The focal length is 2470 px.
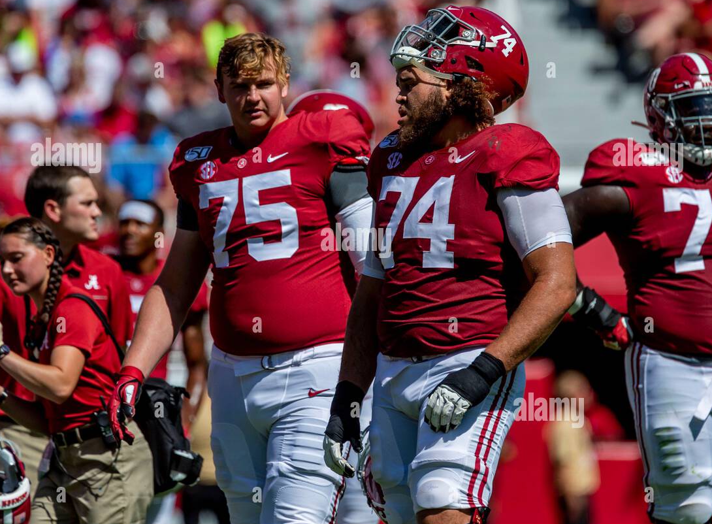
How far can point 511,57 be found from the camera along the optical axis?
729 cm

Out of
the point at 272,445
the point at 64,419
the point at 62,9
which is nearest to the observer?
the point at 272,445

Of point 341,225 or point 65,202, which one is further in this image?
point 65,202

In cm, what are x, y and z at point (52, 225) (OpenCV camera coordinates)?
(-144, -18, 1173)

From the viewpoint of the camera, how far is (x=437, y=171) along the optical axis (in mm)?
7095

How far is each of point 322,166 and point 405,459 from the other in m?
1.89

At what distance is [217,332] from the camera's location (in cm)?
875

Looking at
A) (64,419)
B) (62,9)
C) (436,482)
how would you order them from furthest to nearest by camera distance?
(62,9)
(64,419)
(436,482)

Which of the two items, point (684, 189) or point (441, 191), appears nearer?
point (441, 191)

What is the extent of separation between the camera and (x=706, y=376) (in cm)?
944

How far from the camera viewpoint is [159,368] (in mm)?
12170

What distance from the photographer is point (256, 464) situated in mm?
8505

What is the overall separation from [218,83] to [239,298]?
0.81 metres

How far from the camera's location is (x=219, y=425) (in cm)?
865

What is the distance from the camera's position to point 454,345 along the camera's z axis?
22.7 feet

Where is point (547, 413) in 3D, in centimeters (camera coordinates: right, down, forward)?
(123, 97, 1586)

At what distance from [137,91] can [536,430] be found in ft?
26.6

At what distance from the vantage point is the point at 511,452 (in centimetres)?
1612

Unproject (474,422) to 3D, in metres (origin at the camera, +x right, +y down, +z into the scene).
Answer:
(0.33, 0.44, 6.80)

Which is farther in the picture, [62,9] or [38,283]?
[62,9]

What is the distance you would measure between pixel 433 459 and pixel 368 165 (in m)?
1.32

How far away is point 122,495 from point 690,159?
276 centimetres

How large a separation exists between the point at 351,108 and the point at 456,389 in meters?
4.69
